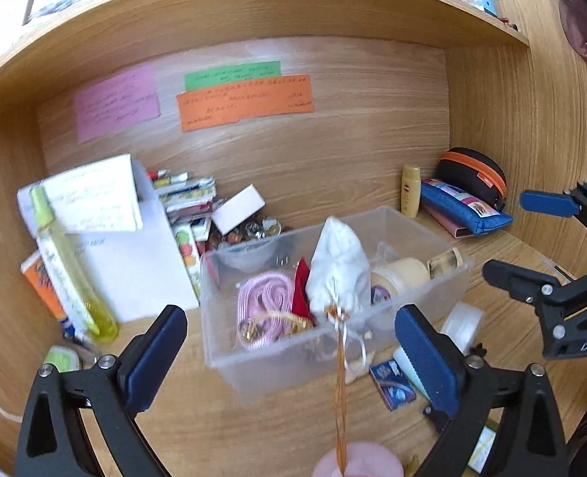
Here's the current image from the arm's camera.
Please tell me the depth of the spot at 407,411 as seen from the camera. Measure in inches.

6.6

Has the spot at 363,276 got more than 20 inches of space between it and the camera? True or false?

False.

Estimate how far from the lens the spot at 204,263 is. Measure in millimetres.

280

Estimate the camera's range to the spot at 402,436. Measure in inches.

5.8

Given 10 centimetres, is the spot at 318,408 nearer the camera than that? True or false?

False.

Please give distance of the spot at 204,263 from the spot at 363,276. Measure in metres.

0.174

